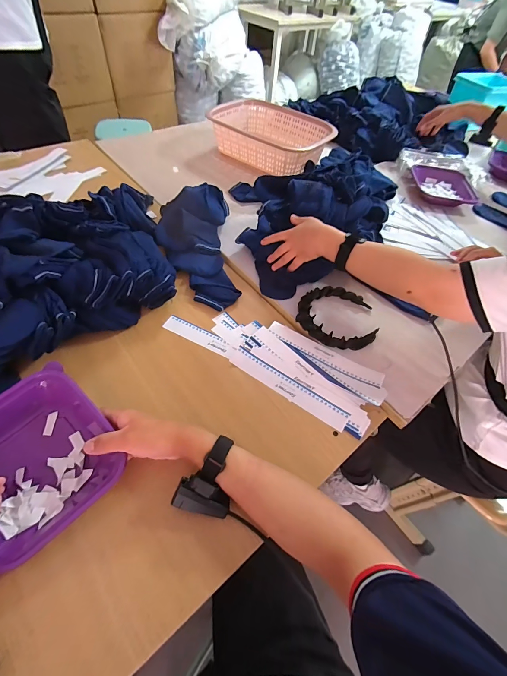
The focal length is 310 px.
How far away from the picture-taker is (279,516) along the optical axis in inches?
14.32

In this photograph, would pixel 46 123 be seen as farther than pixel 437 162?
Yes

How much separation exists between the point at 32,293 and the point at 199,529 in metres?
0.419

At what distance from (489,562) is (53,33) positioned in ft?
9.976

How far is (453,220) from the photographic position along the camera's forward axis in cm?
86.1

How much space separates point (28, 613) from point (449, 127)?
1.671 meters

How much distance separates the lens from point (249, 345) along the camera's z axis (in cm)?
55.6

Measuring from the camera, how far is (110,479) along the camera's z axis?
38.0 centimetres

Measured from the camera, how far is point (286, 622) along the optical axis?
46.8cm

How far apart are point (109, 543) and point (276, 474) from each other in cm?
21.5

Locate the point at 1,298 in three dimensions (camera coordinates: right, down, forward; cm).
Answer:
(-37.1, -5.9, 45.3)

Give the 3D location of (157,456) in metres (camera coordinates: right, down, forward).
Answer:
(-0.122, 0.151, 0.389)

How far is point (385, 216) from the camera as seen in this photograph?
0.706m

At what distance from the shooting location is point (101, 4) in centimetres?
171.5

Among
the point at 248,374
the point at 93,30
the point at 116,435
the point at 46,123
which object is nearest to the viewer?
the point at 116,435

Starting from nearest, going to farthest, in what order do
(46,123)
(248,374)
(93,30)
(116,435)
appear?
1. (116,435)
2. (248,374)
3. (46,123)
4. (93,30)

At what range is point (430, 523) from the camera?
1.100 meters

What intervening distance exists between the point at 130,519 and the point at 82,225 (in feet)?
1.636

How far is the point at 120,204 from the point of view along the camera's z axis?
0.648 meters

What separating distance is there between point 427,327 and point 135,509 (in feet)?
1.900

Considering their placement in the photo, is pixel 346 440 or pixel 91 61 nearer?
pixel 346 440

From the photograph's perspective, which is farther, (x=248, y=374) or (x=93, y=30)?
(x=93, y=30)

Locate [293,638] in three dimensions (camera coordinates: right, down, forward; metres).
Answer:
(0.060, 0.449, 0.459)
